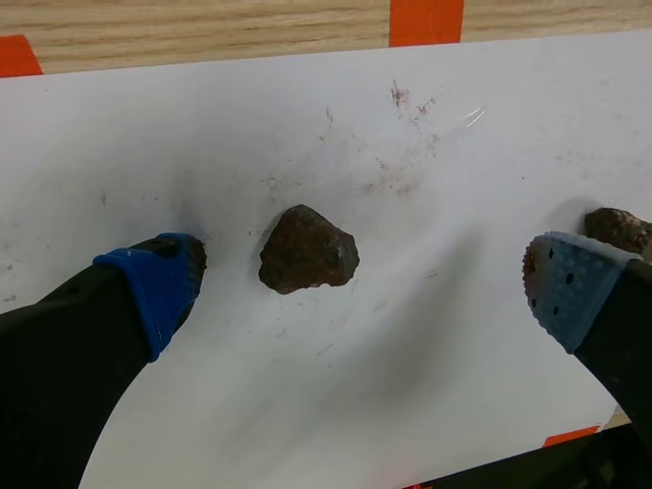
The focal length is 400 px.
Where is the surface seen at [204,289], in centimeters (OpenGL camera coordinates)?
(-3.9, -1.2, -12.5)

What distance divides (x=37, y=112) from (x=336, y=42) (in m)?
0.073

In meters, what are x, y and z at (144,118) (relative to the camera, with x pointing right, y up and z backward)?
(-0.046, 0.033, -0.098)

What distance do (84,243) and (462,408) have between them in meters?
0.170

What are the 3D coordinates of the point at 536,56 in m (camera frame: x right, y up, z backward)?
(0.059, 0.056, -0.113)

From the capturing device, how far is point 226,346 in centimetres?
13.8

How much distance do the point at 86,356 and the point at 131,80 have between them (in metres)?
0.063

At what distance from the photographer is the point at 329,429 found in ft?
0.566

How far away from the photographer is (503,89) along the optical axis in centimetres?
11.5

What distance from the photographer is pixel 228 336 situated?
0.136 meters

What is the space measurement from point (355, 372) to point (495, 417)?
9.0 centimetres

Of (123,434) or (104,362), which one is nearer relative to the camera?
(104,362)

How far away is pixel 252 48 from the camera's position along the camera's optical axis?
0.096 metres

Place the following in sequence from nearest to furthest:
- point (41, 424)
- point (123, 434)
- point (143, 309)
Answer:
point (41, 424) → point (143, 309) → point (123, 434)

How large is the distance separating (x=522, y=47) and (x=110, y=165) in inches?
4.54

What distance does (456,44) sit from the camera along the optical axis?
106 mm

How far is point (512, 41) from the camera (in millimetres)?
109

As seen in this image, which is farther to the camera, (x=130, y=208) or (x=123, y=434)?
(x=123, y=434)

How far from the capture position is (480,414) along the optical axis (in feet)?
0.635

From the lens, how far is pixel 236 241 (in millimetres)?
120

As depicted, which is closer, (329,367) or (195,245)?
(195,245)

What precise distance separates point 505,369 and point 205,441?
0.437 feet

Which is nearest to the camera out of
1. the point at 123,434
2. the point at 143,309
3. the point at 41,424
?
the point at 41,424
